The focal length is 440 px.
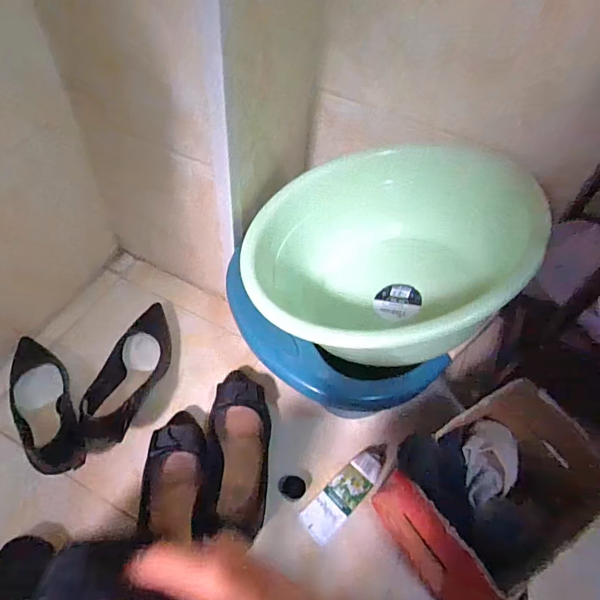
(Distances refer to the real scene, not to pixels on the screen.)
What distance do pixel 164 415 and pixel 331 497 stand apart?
0.867 feet

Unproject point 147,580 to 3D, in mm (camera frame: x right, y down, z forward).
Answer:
(-63, 116, 180)

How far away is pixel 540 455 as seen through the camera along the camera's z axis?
1.797 feet

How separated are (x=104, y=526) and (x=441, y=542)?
412 millimetres

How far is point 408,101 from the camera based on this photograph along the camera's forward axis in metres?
0.645

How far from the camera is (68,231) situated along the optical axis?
66.9 centimetres

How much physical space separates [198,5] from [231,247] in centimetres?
30.5

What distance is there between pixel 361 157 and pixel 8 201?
1.604ft

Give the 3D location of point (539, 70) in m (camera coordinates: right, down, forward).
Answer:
(0.301, -0.289, 0.549)

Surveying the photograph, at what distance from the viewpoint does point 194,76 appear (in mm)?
465

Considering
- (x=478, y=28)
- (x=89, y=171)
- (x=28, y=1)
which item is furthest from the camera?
(x=89, y=171)

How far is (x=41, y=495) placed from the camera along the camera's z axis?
57.4cm

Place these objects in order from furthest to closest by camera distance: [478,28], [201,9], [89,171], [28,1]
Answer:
[89,171] → [478,28] → [28,1] → [201,9]

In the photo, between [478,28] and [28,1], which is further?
[478,28]

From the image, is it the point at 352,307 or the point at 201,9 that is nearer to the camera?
the point at 201,9

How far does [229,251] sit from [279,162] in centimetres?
16.6

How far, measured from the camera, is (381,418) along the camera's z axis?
643 mm

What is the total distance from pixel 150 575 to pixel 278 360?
367 millimetres

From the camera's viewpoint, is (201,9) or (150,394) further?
(150,394)

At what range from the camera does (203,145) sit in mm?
536

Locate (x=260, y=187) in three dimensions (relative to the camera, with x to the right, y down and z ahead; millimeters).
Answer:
(-60, -170, 659)

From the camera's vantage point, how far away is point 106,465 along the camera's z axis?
59.8cm

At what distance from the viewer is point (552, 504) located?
526 mm
